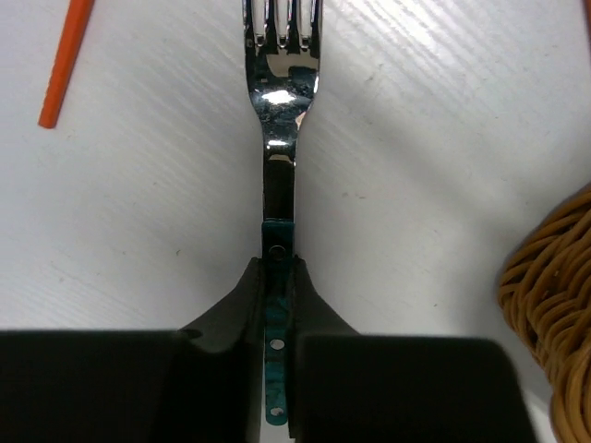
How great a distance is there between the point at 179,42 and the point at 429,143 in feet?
0.297

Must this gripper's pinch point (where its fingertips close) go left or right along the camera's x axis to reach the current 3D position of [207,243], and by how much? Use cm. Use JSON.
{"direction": "left", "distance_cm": 3.0}

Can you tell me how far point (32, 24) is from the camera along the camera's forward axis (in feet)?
0.380

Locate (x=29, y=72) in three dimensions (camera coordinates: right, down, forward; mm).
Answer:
(-91, -53, 122)

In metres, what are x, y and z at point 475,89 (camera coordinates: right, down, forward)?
(0.059, -0.045, 0.118)

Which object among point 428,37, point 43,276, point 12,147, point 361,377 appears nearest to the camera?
point 361,377

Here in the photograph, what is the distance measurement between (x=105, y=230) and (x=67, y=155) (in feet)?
0.105

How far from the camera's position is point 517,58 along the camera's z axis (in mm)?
114

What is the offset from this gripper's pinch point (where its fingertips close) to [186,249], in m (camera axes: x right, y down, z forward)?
(-0.039, -0.007, 0.001)

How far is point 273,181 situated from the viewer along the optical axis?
12.6 centimetres

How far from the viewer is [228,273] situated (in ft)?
0.506

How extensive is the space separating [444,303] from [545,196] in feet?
0.189

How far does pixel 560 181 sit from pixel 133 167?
0.516ft

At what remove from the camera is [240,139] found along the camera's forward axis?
0.424 feet

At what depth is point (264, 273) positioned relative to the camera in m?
0.131

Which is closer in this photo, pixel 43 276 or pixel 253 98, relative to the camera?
pixel 253 98

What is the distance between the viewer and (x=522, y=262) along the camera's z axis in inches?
5.47

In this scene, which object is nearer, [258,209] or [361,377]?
[361,377]

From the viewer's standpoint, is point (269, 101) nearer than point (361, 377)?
No

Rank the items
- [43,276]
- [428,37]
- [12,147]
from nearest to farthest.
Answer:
[428,37]
[12,147]
[43,276]

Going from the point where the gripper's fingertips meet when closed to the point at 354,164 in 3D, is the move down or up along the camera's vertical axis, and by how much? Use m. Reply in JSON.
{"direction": "up", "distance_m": 0.039}

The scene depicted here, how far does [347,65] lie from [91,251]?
0.126 metres

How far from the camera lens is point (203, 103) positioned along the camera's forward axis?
0.124 meters

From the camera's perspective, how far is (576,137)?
4.84 inches

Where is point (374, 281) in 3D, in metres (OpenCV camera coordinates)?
(0.033, 0.023, 0.153)

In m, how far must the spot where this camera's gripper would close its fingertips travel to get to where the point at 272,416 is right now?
0.066

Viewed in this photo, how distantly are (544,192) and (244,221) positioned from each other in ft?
0.371
